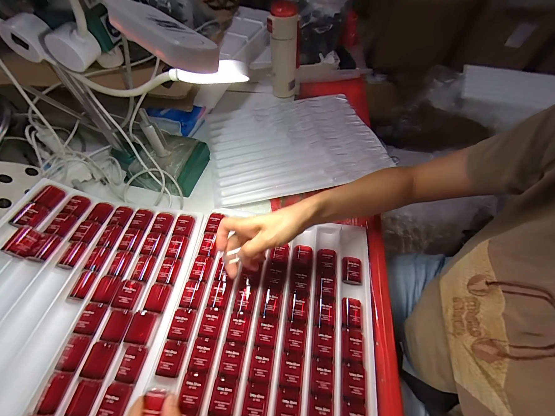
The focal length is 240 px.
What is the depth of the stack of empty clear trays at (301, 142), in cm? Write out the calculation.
Endpoints: (215, 200), (395, 165)
Real size ≈ 43.8 cm
Apparent size = √((395 − 215)² + (200 − 165)²) = 183 px
Depth = focal length × real size / apparent size = 240 × 43.8 / 183 = 57.4 cm
